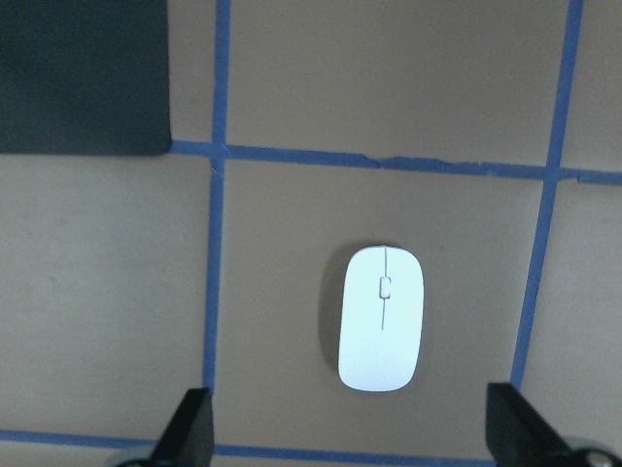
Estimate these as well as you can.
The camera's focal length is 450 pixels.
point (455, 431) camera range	0.37 meters
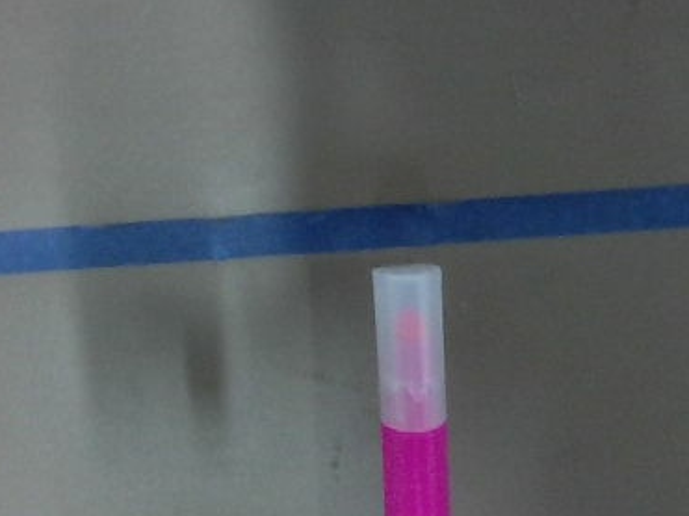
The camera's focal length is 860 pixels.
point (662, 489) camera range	0.21 meters
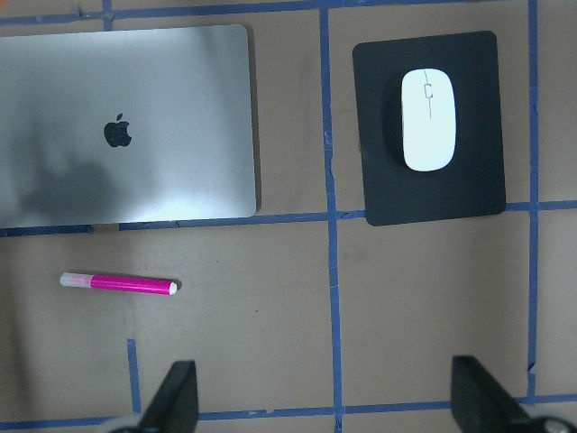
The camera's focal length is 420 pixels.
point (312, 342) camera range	0.51 meters
